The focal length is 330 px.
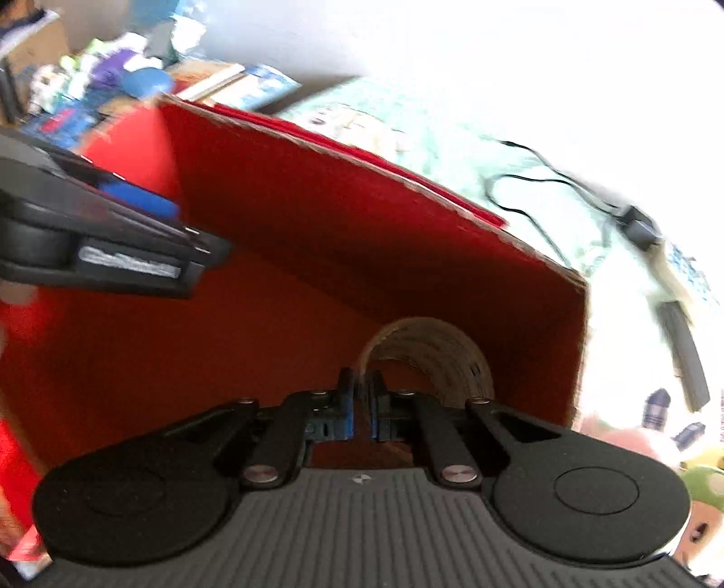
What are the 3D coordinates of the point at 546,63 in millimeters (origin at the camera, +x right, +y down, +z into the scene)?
(259, -325, 342)

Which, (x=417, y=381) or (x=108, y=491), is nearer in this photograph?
(x=108, y=491)

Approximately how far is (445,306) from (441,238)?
51 mm

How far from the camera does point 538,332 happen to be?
0.566 ft

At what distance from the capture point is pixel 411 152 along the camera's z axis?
388 millimetres

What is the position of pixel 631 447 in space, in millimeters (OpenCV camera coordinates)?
(172, 99, 149)

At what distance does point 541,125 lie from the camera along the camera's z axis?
417 mm

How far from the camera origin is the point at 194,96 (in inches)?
15.25

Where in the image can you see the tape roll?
(430, 358)

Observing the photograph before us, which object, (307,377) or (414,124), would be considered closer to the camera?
(307,377)

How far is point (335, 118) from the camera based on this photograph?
403 mm

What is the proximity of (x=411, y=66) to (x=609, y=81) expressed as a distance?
0.311 metres

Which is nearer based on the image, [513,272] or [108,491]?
[108,491]

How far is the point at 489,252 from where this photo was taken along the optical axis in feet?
0.501

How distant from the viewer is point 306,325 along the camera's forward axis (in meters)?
0.245

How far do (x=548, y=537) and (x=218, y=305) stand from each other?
0.249 m

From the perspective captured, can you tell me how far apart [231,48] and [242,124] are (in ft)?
2.049

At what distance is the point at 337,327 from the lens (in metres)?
0.248

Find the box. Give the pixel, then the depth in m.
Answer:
[362, 217], 0.175 m
